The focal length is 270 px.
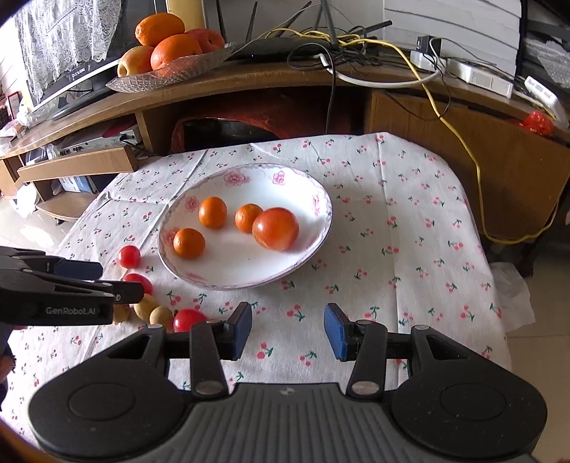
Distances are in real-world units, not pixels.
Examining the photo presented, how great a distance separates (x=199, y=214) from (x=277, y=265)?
0.108 metres

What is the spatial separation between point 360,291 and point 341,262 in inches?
1.45

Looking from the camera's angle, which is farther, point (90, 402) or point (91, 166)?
point (91, 166)

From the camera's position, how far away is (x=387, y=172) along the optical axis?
13.17 inches

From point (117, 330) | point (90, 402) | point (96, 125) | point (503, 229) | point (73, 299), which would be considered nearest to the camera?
point (90, 402)

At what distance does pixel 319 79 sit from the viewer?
1.048 ft

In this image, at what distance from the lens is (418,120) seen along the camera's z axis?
1.088 ft

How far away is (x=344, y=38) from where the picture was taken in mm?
403

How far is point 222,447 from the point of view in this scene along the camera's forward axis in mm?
38

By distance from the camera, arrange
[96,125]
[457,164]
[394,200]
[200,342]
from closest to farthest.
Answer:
1. [200,342]
2. [394,200]
3. [457,164]
4. [96,125]

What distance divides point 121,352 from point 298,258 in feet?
0.610

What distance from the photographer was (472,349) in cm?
17.4

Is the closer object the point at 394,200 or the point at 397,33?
the point at 394,200

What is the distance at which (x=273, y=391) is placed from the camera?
0.056 m

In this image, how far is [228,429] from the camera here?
4.3 centimetres

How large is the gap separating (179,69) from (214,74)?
6.2 centimetres

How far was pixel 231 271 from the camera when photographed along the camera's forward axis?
0.250 m

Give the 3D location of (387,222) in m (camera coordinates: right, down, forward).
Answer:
(0.111, -0.028, 0.281)

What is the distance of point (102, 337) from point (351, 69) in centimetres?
45.6

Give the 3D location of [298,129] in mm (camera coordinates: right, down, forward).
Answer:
(20, -210, 440)

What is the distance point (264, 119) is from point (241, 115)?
48 mm

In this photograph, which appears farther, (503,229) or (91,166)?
(91,166)

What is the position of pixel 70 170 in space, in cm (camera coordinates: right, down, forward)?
(-53.5, -18.8, 46.8)
